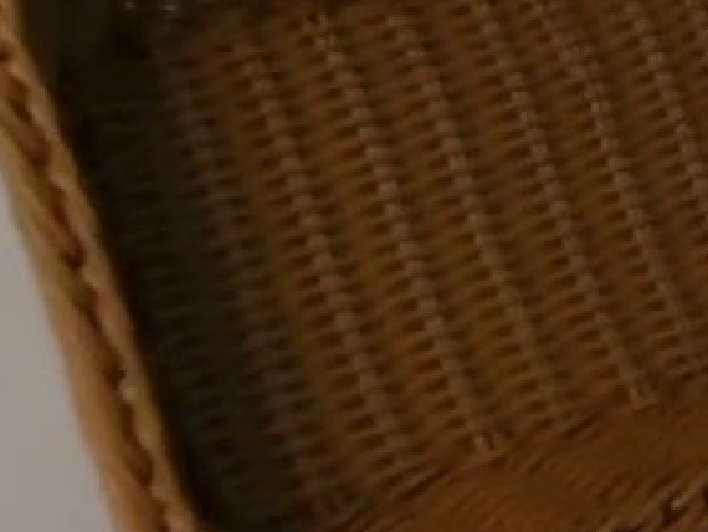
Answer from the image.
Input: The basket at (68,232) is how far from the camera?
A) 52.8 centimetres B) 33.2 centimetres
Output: B
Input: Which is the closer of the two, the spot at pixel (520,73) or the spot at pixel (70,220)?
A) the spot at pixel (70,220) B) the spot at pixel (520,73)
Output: A
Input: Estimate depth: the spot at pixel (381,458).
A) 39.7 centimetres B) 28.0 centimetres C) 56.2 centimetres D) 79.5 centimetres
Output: A
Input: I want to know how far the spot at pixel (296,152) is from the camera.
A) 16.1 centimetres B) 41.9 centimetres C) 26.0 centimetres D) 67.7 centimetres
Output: B
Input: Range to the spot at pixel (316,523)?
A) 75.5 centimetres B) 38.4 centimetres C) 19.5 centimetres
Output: B
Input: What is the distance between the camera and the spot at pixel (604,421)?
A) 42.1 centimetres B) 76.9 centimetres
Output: A
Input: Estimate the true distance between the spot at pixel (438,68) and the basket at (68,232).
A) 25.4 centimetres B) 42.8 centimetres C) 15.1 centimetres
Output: C
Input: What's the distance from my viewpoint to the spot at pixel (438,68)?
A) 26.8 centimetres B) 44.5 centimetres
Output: B
